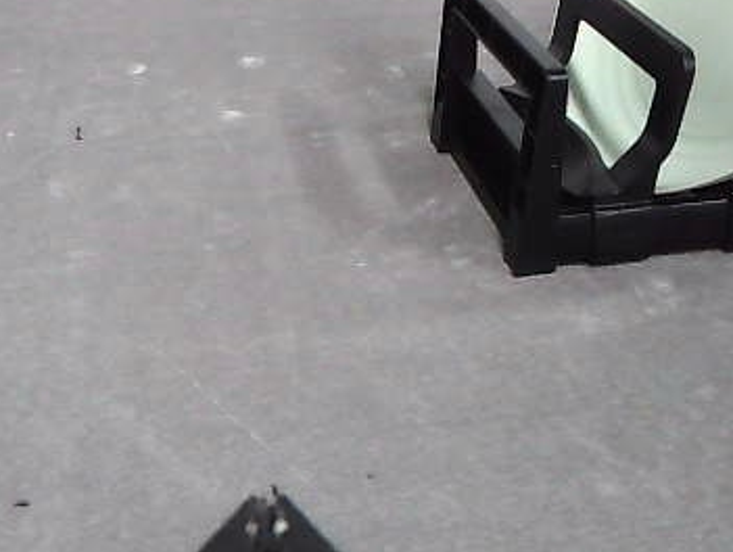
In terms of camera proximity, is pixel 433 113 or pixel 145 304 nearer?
pixel 145 304

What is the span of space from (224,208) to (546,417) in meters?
0.170

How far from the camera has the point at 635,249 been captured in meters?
0.373

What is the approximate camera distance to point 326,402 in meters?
0.299

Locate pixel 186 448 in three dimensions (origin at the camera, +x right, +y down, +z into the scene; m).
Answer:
(-0.054, 0.052, 0.279)

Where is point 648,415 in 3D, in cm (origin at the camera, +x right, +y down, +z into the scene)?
(8.6, 4.3, 30.1)

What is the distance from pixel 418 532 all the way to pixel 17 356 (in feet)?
0.491

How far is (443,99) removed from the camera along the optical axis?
444 millimetres

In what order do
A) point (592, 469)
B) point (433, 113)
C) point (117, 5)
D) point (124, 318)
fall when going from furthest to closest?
point (117, 5), point (433, 113), point (124, 318), point (592, 469)

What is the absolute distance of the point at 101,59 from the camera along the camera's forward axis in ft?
1.762

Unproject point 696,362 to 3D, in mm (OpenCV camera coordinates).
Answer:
(107, 29, 323)

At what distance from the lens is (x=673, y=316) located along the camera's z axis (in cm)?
34.5

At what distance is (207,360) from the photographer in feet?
1.030

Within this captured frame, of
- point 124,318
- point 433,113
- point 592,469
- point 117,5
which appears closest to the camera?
point 592,469

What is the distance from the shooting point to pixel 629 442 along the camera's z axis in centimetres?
29.0

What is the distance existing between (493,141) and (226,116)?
0.498 ft

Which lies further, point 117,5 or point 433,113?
point 117,5

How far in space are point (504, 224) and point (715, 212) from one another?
2.98 inches

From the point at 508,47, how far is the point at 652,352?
0.392ft

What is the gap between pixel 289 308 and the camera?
34.2 centimetres

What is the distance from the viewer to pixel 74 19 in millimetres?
591

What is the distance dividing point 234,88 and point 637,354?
27.1 centimetres

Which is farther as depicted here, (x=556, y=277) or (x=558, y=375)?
(x=556, y=277)
